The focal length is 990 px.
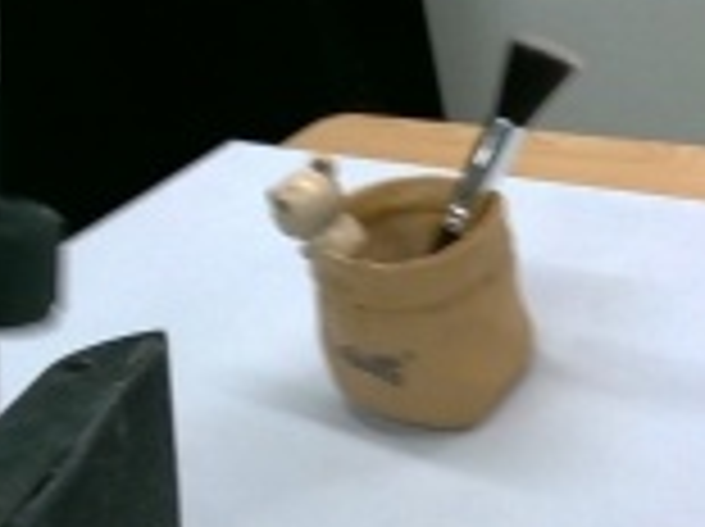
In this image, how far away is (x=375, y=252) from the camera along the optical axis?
0.397m

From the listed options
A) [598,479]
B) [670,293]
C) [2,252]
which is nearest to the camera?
[2,252]

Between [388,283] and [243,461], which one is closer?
[388,283]

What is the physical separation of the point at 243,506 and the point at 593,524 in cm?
13.2

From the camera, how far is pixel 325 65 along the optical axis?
5.825 feet

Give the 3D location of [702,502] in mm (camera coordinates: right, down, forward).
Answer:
(114, 78, 310)

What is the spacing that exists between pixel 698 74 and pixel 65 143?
99.2 cm

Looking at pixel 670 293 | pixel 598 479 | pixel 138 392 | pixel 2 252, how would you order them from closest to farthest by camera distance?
1. pixel 138 392
2. pixel 2 252
3. pixel 598 479
4. pixel 670 293

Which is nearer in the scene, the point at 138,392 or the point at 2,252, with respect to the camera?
the point at 138,392

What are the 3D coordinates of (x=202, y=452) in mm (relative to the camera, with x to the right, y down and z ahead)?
(-61, 78, 406)

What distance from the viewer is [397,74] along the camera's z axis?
5.991ft

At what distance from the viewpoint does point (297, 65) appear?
71.42 inches

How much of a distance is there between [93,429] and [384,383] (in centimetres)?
29.2

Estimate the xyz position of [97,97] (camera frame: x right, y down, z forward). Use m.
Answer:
(-0.388, -0.252, 1.564)

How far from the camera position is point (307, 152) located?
2.237ft

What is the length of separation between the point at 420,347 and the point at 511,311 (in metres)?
0.040

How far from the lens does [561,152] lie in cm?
61.4

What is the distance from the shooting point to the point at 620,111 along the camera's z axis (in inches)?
66.64

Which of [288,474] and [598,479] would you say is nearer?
[598,479]

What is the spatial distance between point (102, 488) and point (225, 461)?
322mm

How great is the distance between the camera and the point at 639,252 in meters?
0.451

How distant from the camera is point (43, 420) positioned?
8.4 centimetres

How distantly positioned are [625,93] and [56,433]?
1.690 metres
